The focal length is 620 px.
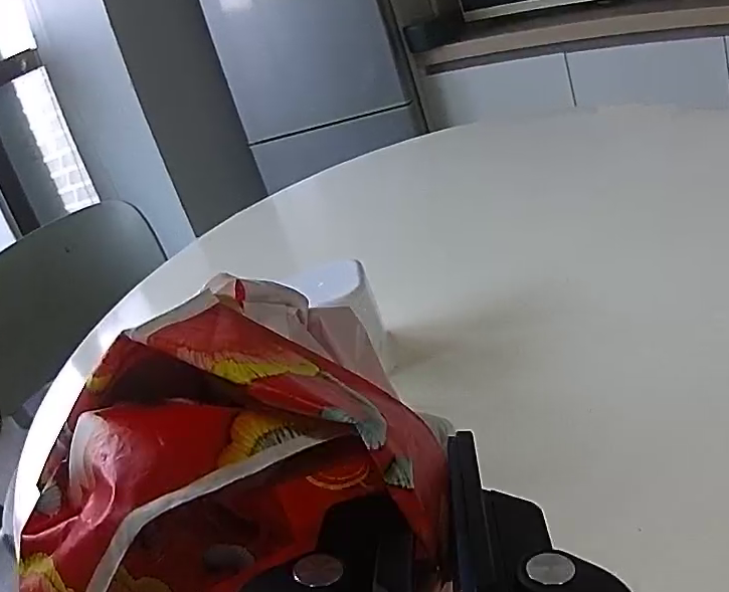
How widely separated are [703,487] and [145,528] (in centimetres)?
22.8

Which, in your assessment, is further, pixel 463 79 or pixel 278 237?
pixel 463 79

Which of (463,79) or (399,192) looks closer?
(399,192)

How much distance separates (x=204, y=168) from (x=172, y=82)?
0.925 ft

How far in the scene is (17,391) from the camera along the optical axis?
1.062m

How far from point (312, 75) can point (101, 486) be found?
159.2cm

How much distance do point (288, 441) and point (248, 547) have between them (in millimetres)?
19

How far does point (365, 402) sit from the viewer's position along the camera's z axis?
9.6cm

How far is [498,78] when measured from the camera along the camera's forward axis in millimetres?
1482

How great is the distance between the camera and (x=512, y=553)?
0.266ft

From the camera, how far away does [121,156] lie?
177.3cm

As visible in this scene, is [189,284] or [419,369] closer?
[419,369]

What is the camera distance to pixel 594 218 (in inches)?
18.40

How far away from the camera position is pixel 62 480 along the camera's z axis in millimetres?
103

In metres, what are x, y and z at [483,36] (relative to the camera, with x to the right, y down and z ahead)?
(0.290, -0.661, 1.457)

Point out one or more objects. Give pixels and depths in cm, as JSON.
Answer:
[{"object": "crumpled red wrapper", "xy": [229, 459], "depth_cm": 8.8}]

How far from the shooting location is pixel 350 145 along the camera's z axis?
1.632 m

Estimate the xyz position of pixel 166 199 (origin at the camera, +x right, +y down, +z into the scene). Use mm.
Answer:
(-600, -288, 1787)
